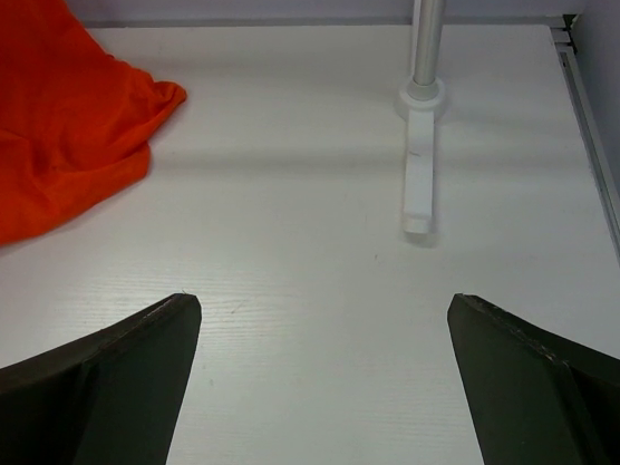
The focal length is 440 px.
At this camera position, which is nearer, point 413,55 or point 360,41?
point 413,55

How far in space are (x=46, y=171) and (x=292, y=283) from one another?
0.301m

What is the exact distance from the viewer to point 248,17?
2.100 ft

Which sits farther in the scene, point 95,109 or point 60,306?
point 95,109

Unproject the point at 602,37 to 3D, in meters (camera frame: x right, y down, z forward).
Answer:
(0.378, -0.252, 0.556)

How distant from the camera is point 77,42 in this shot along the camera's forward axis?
56.9cm

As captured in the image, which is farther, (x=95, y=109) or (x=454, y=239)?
(x=95, y=109)

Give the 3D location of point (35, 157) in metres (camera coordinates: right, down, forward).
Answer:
(-0.309, -0.084, 0.499)

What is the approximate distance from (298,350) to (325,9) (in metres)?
0.480

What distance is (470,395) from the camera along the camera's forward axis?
0.127 meters

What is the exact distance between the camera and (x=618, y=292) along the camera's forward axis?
0.418m

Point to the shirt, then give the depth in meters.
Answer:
[69, 122], 0.526 meters

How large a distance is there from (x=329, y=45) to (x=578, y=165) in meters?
0.344

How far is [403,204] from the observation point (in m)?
0.475

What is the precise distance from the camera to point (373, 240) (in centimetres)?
45.7

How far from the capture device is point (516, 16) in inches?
24.25

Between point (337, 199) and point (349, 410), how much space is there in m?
0.218

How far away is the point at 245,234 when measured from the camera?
1.536ft
